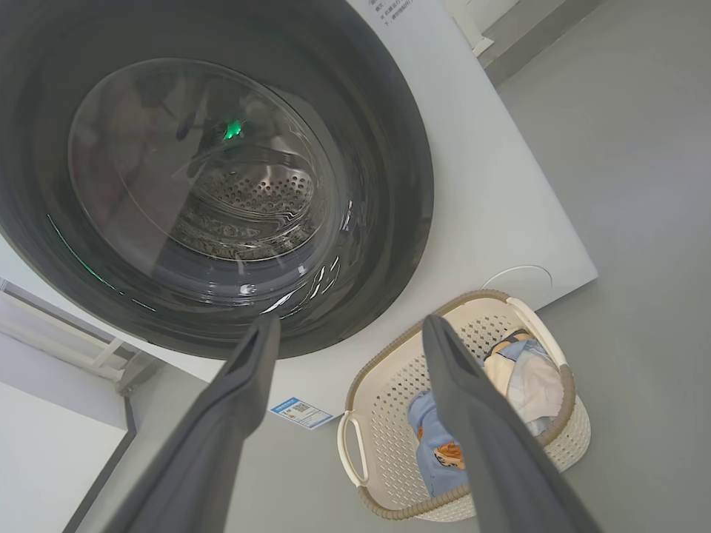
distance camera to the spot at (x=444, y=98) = 373 millimetres
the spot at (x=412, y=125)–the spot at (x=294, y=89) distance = 111 millimetres
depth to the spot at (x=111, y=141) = 382 millimetres
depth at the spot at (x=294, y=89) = 338 millimetres
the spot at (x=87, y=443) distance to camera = 1442 millimetres
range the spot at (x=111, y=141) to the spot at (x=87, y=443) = 1656 millimetres
